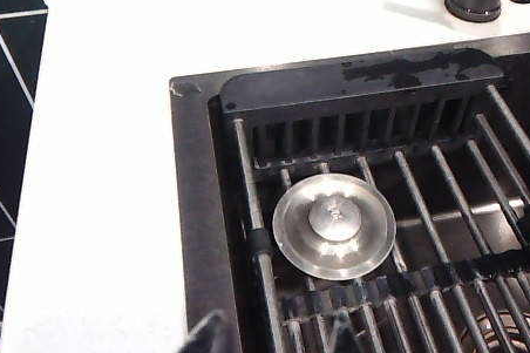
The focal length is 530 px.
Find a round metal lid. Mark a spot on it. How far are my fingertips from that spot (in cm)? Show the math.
Where the fingertips would meet: pixel (279, 334), depth ≈ 9.5 cm
Round metal lid: pixel (333, 222), depth ≈ 36.6 cm
Forward = object depth − fingertip depth = 36.6 − 9.5 = 27.1 cm
Right of the fingertips ≈ 1.1 cm
Down from the fingertips ≈ 3.2 cm
Straight-line distance = √(forward² + right² + down²) = √(27.1² + 1.1² + 3.2²) = 27.3 cm
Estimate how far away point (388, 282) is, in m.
0.355
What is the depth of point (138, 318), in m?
0.263
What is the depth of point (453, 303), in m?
0.356
